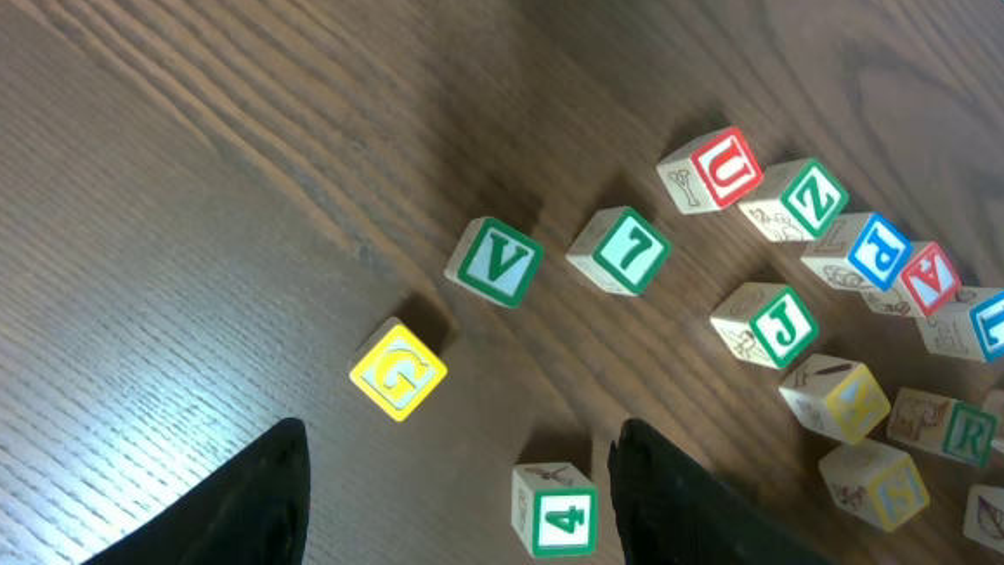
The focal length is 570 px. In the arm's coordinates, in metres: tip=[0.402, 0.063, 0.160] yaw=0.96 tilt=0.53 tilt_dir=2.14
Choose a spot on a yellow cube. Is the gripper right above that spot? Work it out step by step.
Yellow cube: pixel (401, 371)
Spot straight below the gripper: (379, 345)
Offset right in the image ≈ 0.009 m
Offset up in the image ≈ -0.012 m
Image right, in the arm's axes = (cos(yaw), sin(yaw)) = (cos(0.96), sin(0.96)) = (0.574, 0.819)
Image up, in the arm's axes = (-sin(yaw), cos(yaw)) = (-0.819, 0.574)
Move = offset right * image right + offset up * image up = 0.009 * (0.574, 0.819) + (-0.012) * (-0.819, 0.574) = (0.015, 0.000) m
Target = tip + move = (0.402, 0.063) + (0.015, 0.000) = (0.417, 0.063) m
Distance to move = sqrt(0.015^2 + 0.000^2) = 0.015 m
Lined up (within 0.02 m)? 0.015 < 0.02, so yes
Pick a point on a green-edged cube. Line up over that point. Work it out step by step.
Green-edged cube: pixel (496, 259)
Spot straight below the gripper: (379, 345)
Offset right in the image ≈ 0.049 m
Offset up in the image ≈ 0.035 m
Image right, in the arm's axes = (cos(yaw), sin(yaw)) = (cos(0.96), sin(0.96)) = (0.574, 0.819)
Image up, in the arm's axes = (-sin(yaw), cos(yaw)) = (-0.819, 0.574)
Move = offset right * image right + offset up * image up = 0.049 * (0.574, 0.819) + 0.035 * (-0.819, 0.574) = (-0.001, 0.060) m
Target = tip + move = (0.402, 0.063) + (-0.001, 0.060) = (0.401, 0.123) m
Distance to move = sqrt((-0.001)^2 + 0.060^2) = 0.060 m
Lined up to begin with (within 0.02 m)? 0.060 >= 0.02, so no
